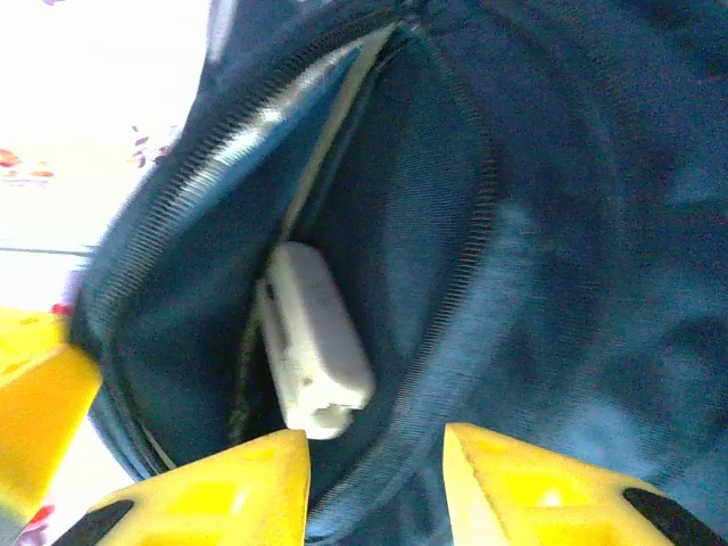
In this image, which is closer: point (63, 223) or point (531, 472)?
point (531, 472)

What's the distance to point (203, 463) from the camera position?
7.5 cm, roughly.

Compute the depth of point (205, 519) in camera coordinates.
Looks like 6.2 cm.

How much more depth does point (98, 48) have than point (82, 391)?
Point (98, 48) is farther by 29.6 cm.

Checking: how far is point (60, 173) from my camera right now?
I'd estimate 57.3 cm.

